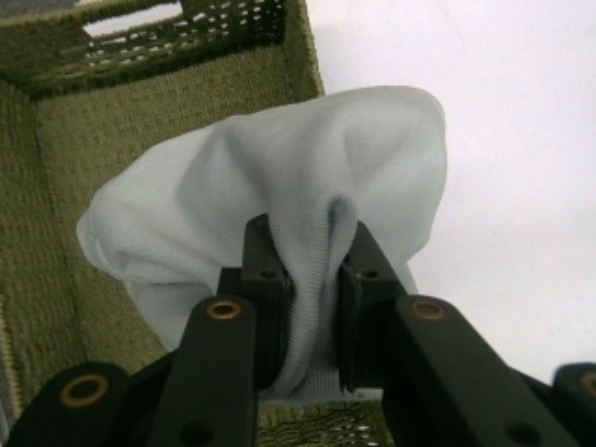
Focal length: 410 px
The basket at [99, 131] has a depth from the camera of 15 inches.
The spot at [373, 272] has a depth from the camera of 3 inches.
Measured in 3D, the distance from the basket at [99, 131] to the spot at [582, 144] is 19 inches.
Of the spot at [8, 51] and the spot at [352, 375], the lower depth value goes to the spot at [352, 375].
From where the picture was taken, the spot at [462, 58] is about 16 inches away.
The spot at [487, 207] appears at a camera distance of 16 inches.
The distance from the camera to the spot at [582, 144] is 17 inches.
